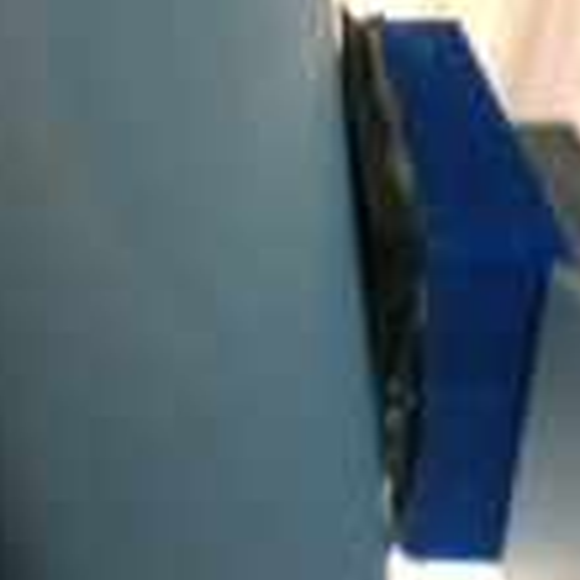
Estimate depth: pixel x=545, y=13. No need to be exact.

About 63 cm

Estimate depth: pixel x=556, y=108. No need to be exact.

About 66 cm

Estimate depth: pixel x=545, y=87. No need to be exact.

About 65 cm

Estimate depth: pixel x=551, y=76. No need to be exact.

About 65 cm

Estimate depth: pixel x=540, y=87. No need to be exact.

About 65 cm

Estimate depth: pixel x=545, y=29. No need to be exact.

About 64 cm

